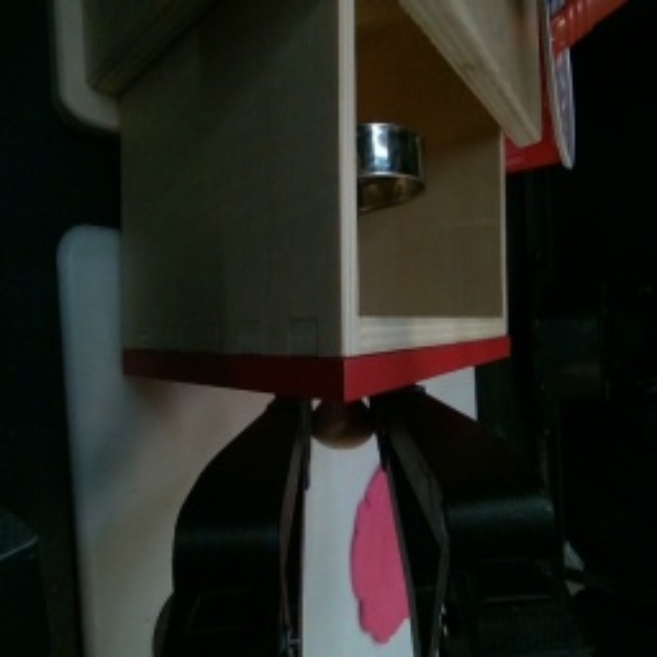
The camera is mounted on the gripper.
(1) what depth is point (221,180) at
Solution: Around 9.5 cm.
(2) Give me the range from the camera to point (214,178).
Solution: Around 9.7 cm.
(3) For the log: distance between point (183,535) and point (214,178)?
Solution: Around 6.1 cm.
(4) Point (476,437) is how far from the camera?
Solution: Around 9.2 cm.
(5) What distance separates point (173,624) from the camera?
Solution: Around 6.8 cm.
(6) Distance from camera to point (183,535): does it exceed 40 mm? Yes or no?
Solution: Yes.
